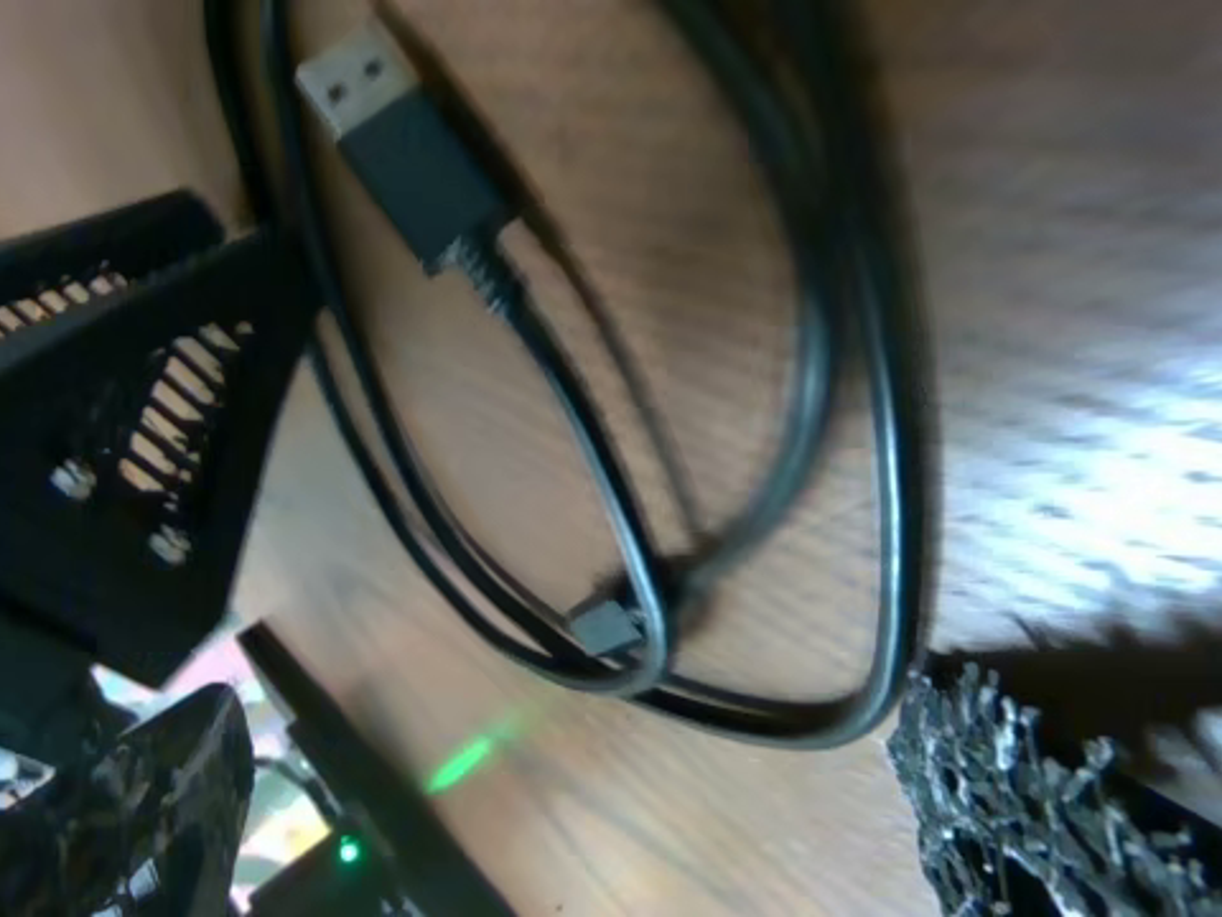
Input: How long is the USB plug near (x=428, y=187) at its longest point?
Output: Probably 1.2 in.
